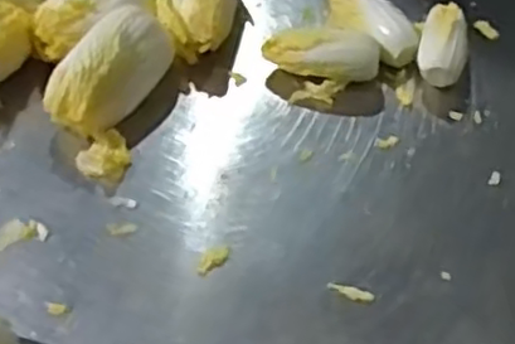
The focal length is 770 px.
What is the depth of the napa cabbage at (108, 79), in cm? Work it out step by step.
Endpoints: (155, 15), (55, 124)
Physical size: about 14.9 cm
Size in the image = sqrt((155 - 55)^2 + (124 - 15)^2) = 148 px
Depth = focal length * physical size / size in the image = 770 * 14.9 / 148 = 77.5 cm
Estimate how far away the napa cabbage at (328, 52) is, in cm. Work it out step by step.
Endpoints: (262, 45), (379, 62)
Physical size: about 12.5 cm
Size in the image = sqrt((379 - 262)^2 + (62 - 45)^2) = 118 px
Depth = focal length * physical size / size in the image = 770 * 12.5 / 118 = 81.6 cm
